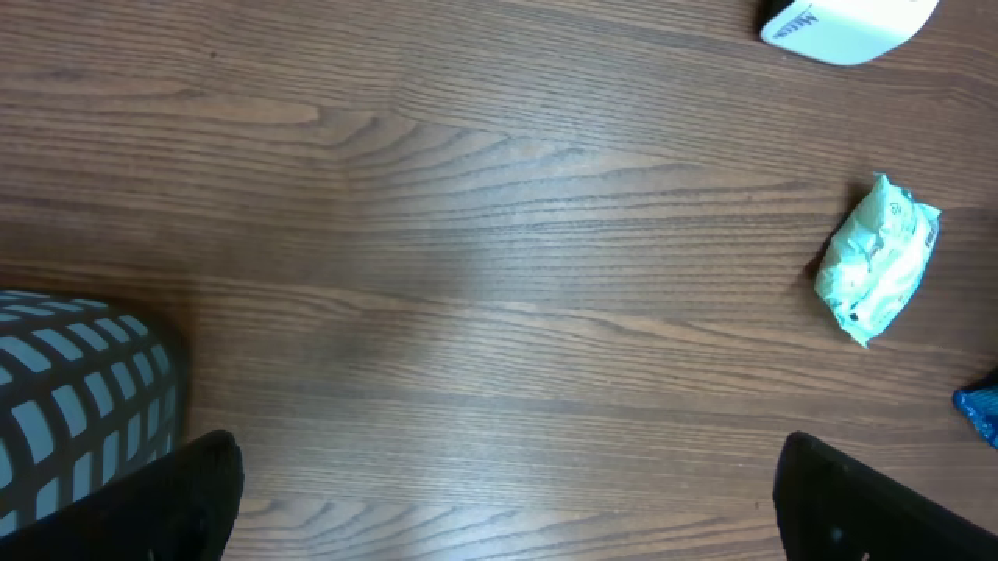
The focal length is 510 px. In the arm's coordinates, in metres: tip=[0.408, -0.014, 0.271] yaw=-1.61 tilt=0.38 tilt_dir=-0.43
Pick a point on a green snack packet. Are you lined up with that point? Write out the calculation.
Green snack packet: pixel (881, 246)
Going straight down, the gripper lands at: (442, 287)
Gap right in the image ≈ 0.324 m
Gap up in the image ≈ 0.034 m
Image right, in the arm's axes = (cos(yaw), sin(yaw)) = (cos(-1.61), sin(-1.61)) = (-0.039, -0.999)
Image up, in the arm's axes = (-sin(yaw), cos(yaw)) = (0.999, -0.039)
Move = gap right × image right + gap up × image up = 0.324 × (-0.039, -0.999) + 0.034 × (0.999, -0.039) = (0.021, -0.325) m
New position = tip + move = (0.408, -0.014) + (0.021, -0.325) = (0.429, -0.339) m
Length of the move = √(0.021² + (-0.325)²) = 0.326 m
Lined up (within 0.02 m)? 0.326 ≥ 0.02, so no
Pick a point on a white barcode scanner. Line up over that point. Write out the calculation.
White barcode scanner: pixel (839, 31)
Going straight down, the gripper lands at: (442, 287)
Gap right in the image ≈ 0.266 m
Gap up in the image ≈ 0.181 m
Image right, in the arm's axes = (cos(yaw), sin(yaw)) = (cos(-1.61), sin(-1.61)) = (-0.039, -0.999)
Image up, in the arm's axes = (-sin(yaw), cos(yaw)) = (0.999, -0.039)
Move = gap right × image right + gap up × image up = 0.266 × (-0.039, -0.999) + 0.181 × (0.999, -0.039) = (0.170, -0.273) m
New position = tip + move = (0.408, -0.014) + (0.170, -0.273) = (0.578, -0.287) m
Length of the move = √(0.170² + (-0.273)²) = 0.322 m
Lined up already (within 0.02 m)? 0.322 ≥ 0.02, so no
